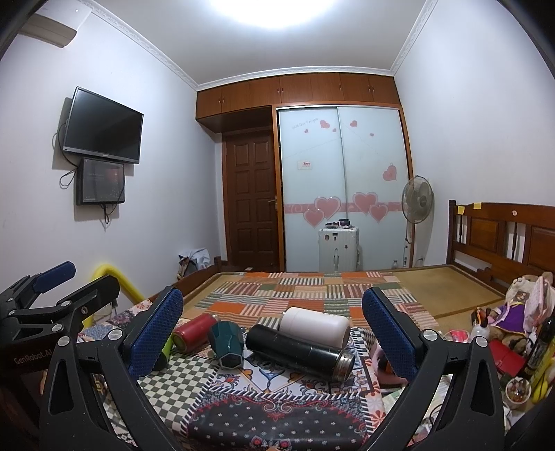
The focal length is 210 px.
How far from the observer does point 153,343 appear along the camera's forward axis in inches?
2.93

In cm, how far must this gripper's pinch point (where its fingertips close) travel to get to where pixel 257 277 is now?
140.2

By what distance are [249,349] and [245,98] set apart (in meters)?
2.629

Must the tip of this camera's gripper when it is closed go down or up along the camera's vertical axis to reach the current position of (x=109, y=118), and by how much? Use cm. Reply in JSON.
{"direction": "up", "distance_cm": 80.6}

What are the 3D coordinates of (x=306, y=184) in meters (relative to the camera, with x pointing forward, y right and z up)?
(2.275, 0.384, 0.495)

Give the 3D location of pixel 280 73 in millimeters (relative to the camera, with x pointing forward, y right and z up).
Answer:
(2097, 115, 1900)

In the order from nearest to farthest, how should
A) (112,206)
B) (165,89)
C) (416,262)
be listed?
(112,206) → (165,89) → (416,262)

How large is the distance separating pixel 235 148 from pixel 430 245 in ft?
9.246

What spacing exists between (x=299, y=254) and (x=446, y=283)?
1.590 meters

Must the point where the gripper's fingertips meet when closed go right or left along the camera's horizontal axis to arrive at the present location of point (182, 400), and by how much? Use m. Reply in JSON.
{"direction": "left", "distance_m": 0.145}

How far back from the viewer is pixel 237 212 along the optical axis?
10.092 ft

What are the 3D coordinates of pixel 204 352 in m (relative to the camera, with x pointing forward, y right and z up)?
(0.395, -0.146, -0.267)

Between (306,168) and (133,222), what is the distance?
1787 mm

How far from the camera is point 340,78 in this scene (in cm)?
199.9

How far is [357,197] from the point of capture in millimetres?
2168

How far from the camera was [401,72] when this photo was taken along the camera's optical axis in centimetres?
160.3

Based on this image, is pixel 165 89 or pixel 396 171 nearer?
pixel 165 89

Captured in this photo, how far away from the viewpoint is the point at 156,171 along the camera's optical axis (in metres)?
1.730

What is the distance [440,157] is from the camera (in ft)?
4.453

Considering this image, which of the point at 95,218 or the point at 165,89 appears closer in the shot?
the point at 95,218

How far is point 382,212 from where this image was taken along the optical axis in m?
2.120

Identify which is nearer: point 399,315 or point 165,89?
point 399,315

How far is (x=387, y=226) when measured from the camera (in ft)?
6.958

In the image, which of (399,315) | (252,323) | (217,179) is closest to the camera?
(399,315)

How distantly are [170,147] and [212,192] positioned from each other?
1.099m

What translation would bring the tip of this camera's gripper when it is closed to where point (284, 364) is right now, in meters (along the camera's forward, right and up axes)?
(0.204, 0.024, -0.207)

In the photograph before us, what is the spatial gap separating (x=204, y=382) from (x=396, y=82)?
3.050m
